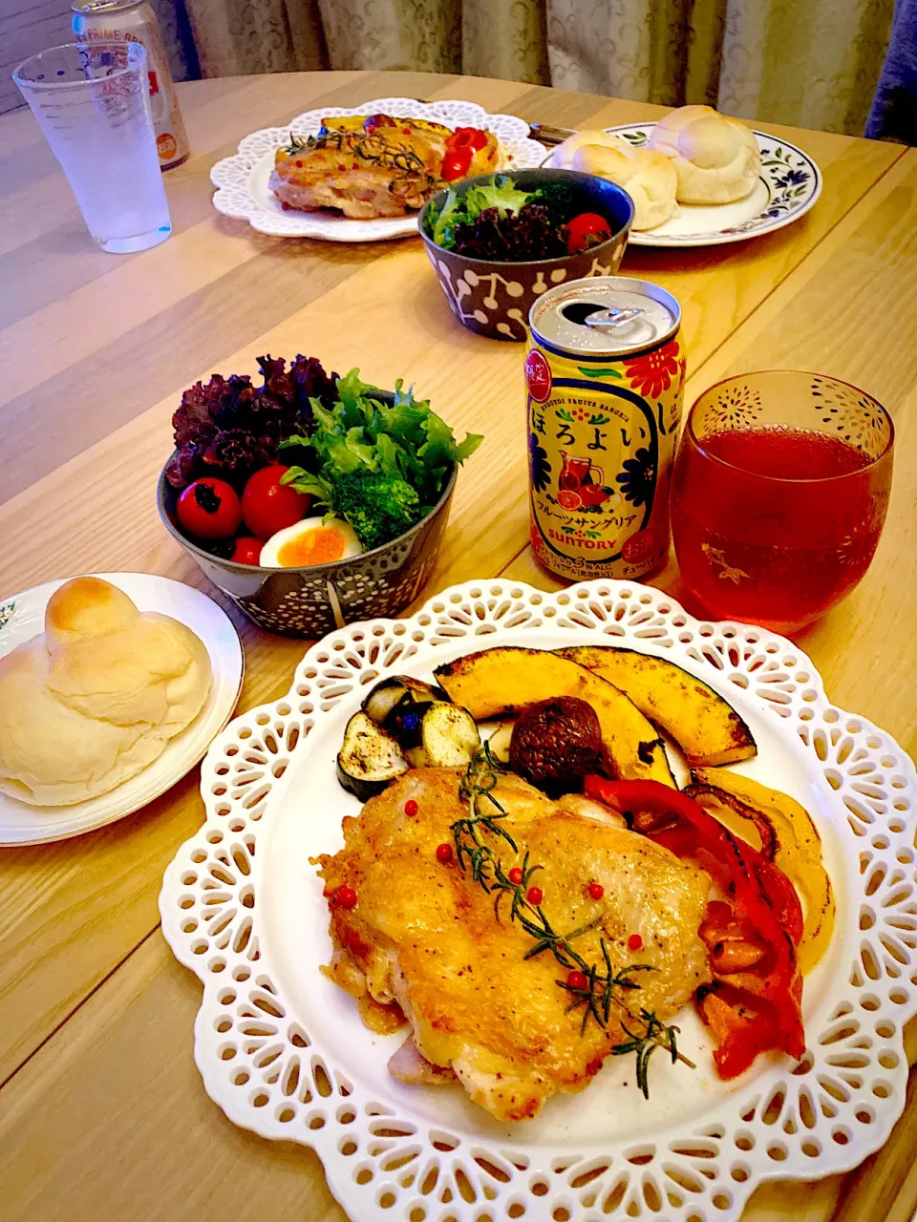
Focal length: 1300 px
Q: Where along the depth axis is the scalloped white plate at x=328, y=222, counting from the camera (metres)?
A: 0.914 m
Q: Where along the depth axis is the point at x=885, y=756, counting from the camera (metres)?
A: 0.515 m
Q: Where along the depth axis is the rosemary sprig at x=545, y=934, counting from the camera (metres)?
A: 0.456 m
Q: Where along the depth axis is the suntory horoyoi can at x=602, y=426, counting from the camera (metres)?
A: 0.552 m
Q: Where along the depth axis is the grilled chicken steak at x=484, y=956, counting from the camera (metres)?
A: 0.461 m
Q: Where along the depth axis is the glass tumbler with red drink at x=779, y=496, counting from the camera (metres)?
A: 0.536 m
